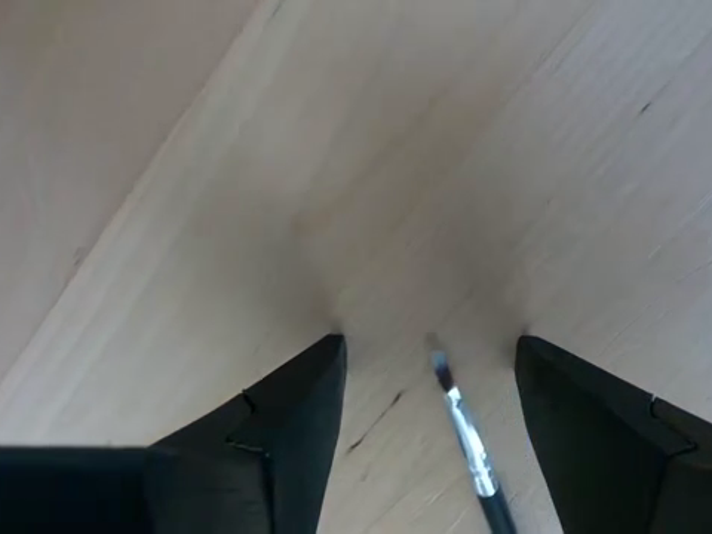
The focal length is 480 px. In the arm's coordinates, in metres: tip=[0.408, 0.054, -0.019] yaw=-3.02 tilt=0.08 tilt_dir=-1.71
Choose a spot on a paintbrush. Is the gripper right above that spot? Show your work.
Paintbrush: pixel (488, 488)
Where the gripper would land: (430, 355)
Gap right in the picture ~ 0.012 m
Gap up in the picture ~ -0.027 m
Picture right, in the arm's axes = (cos(yaw), sin(yaw)) = (cos(-3.02), sin(-3.02)) = (-0.993, -0.121)
Picture up, in the arm's axes = (-sin(yaw), cos(yaw)) = (0.121, -0.993)
Move = gap right * picture right + gap up * picture up = 0.012 * (-0.993, -0.121) + (-0.027) * (0.121, -0.993) = (-0.015, 0.025) m
Target = tip + move = (0.408, 0.054) + (-0.015, 0.025) = (0.393, 0.079) m
Distance to move = sqrt((-0.015)**2 + 0.025**2) = 0.029 m
Lined up (within 0.02 m)? 0.029 >= 0.02, so no
